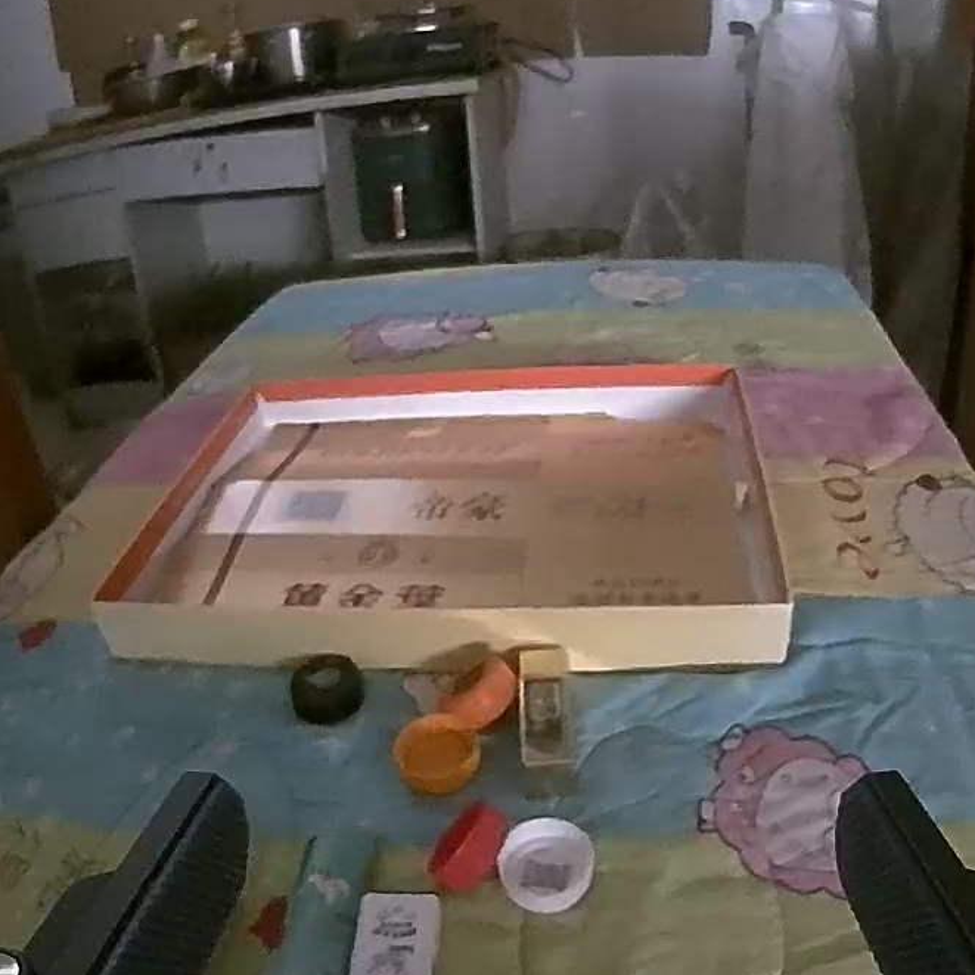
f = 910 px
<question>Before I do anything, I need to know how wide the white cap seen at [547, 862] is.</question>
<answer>1.2 inches</answer>
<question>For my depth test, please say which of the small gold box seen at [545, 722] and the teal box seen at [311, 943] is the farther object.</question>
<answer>the small gold box</answer>
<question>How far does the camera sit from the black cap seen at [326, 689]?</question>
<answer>13.7 inches</answer>
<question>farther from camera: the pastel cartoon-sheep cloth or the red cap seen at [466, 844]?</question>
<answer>the pastel cartoon-sheep cloth</answer>
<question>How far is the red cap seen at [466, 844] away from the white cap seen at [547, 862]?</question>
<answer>1.2 inches</answer>
